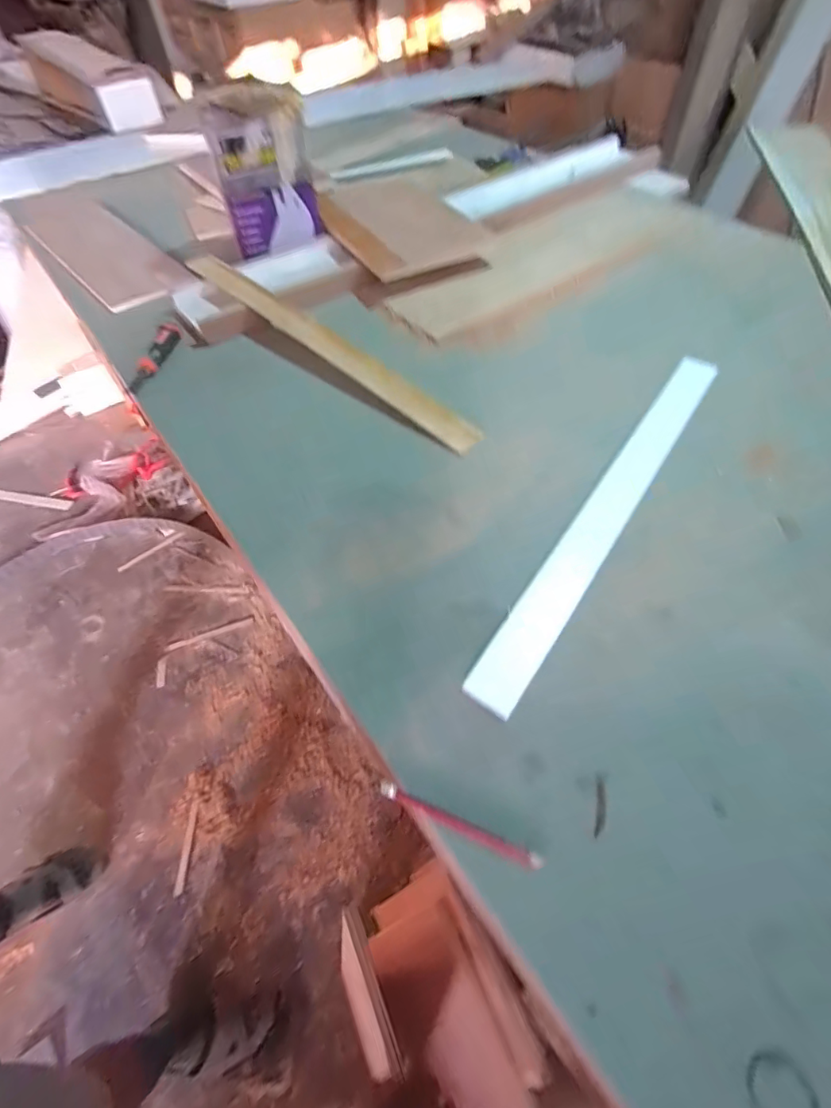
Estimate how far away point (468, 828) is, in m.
0.384
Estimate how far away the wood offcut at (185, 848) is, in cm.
108.5
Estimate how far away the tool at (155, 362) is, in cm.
76.5
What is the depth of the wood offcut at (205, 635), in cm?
137.4
